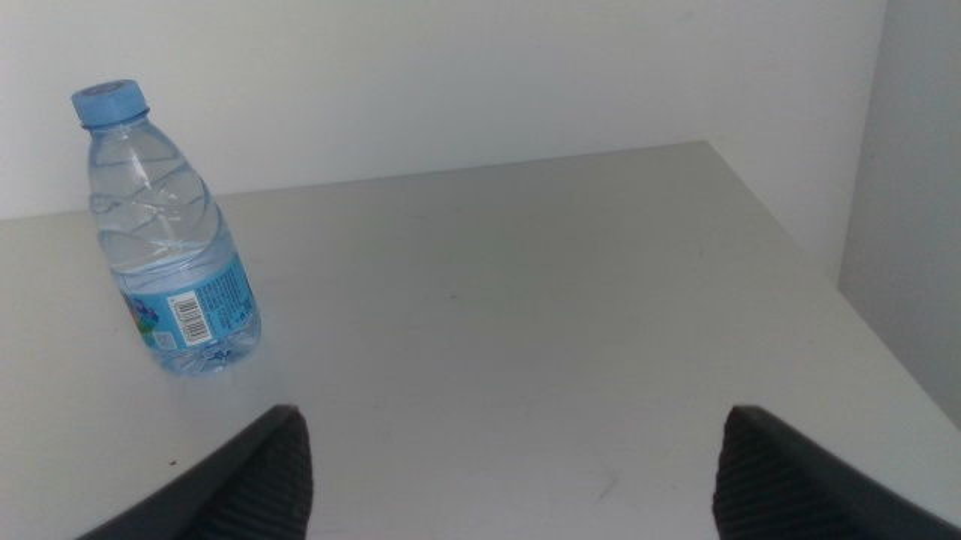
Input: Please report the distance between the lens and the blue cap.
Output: ~33.0 centimetres
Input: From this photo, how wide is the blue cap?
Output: ~3.1 centimetres
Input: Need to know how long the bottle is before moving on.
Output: ~16.5 centimetres
